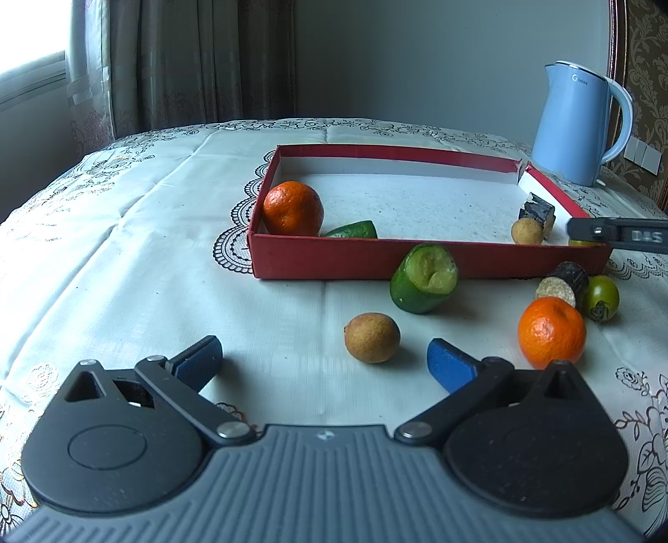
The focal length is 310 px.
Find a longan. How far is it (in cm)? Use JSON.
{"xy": [372, 338], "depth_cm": 13.9}
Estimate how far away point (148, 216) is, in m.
0.262
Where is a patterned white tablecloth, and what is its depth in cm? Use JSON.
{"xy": [125, 259], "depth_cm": 21.1}
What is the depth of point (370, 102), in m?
1.128
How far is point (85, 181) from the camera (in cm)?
35.9
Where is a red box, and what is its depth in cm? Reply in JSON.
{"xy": [334, 258], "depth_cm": 18.6}
